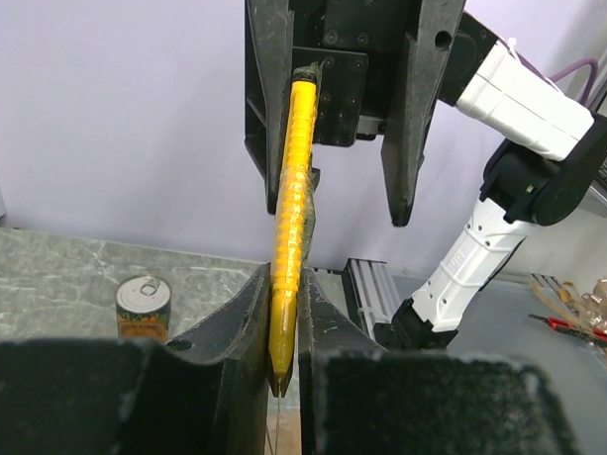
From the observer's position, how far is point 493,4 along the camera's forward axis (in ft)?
2.030

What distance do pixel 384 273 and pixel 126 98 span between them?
0.619 meters

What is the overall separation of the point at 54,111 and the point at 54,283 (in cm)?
29.3

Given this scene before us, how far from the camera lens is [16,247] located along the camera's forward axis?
2.262 ft

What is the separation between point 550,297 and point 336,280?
548 millimetres

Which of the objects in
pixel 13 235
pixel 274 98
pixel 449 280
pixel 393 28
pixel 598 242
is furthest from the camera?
pixel 598 242

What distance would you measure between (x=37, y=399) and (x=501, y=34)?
784 mm

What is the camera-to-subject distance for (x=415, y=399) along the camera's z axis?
3.1 cm

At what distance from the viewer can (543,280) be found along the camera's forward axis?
3.258 ft

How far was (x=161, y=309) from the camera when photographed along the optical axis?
0.526 metres

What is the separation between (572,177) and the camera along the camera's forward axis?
404 mm

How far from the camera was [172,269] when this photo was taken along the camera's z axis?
0.735 m

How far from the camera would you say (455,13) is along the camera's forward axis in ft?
0.531

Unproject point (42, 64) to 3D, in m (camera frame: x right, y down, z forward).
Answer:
(-0.418, -0.261, 0.614)

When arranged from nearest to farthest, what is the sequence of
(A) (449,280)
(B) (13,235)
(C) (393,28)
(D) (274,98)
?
(D) (274,98), (C) (393,28), (A) (449,280), (B) (13,235)

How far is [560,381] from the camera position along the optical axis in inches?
28.38

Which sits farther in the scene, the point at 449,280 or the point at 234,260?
the point at 234,260

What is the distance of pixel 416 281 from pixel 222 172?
486mm

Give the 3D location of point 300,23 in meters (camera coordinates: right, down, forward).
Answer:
(-0.001, -0.100, 0.189)

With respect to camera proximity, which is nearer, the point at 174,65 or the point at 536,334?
the point at 174,65

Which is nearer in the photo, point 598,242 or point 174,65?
point 174,65

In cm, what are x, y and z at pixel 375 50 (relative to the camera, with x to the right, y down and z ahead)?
(3.6, -8.8, 19.2)

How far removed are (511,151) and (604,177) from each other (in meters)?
0.292
